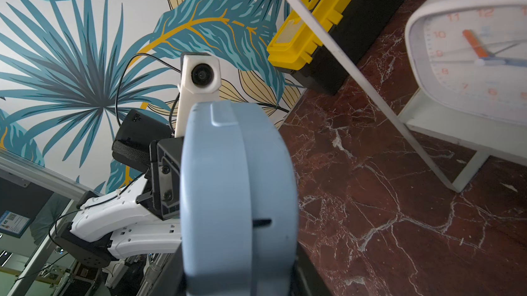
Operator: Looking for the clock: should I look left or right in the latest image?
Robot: right
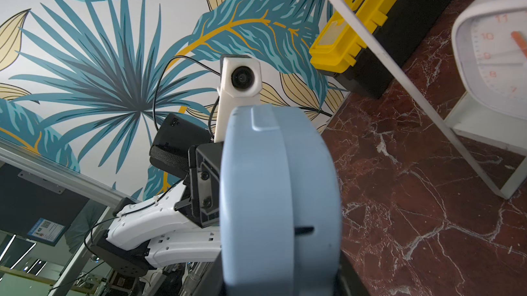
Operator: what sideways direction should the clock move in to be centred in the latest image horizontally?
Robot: left
